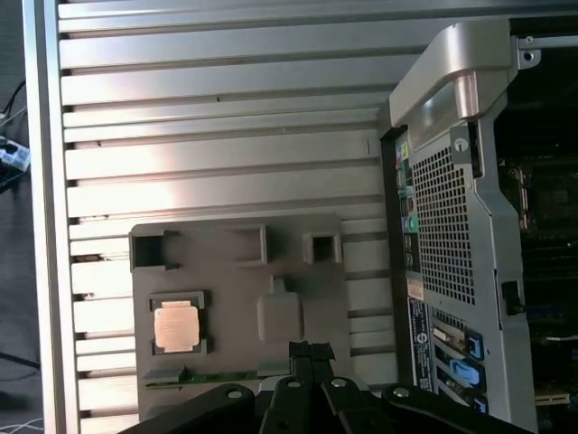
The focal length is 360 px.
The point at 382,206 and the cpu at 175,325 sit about 24.2 centimetres from each other.
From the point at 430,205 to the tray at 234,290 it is 20.4 centimetres.
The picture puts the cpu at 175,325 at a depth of 34.7 centimetres.
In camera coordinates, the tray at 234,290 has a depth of 36.4 centimetres.
